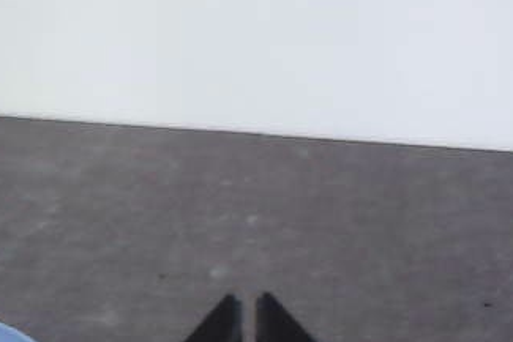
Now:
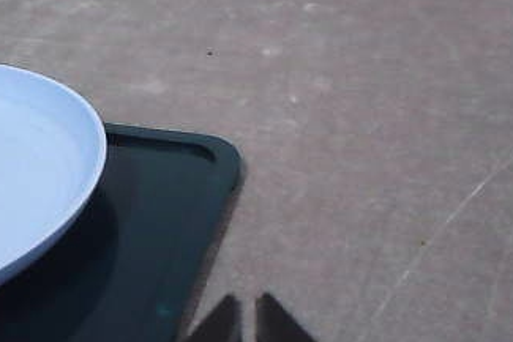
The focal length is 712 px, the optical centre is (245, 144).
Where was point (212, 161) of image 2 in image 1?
out of view
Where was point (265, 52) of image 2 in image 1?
[214, 274]
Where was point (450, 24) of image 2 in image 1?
[379, 236]
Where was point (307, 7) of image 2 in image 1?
[250, 220]
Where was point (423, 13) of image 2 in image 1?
[355, 224]
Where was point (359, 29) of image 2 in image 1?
[298, 244]
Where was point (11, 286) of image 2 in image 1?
out of view
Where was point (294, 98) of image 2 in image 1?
hidden
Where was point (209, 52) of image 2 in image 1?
[161, 275]
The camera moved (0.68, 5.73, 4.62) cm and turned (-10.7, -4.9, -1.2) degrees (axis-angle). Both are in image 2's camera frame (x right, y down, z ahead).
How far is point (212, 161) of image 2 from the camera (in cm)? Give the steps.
Same point in image 1: out of view, so can't triangulate
Depth by eye: about 35.7 cm
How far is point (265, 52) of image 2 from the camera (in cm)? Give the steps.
Same point in image 1: (214, 274)
Lens distortion: small
Corrected for the turn = (214, 274) rotated by (10.7, 4.9, 1.2) degrees = (274, 140)
Parallax in y = 140 - 52 = 88 px
Pixels from centre = 140 - 144 = -4 px
Depth = (focal length * move down - pixels from centre * move ahead) / parallax = (712 * 5.73 - (-4) * 4.62) / 88 = (4079.76 - (-18.48)) / 88 = 4098.24 / 88 = 46.6 cm
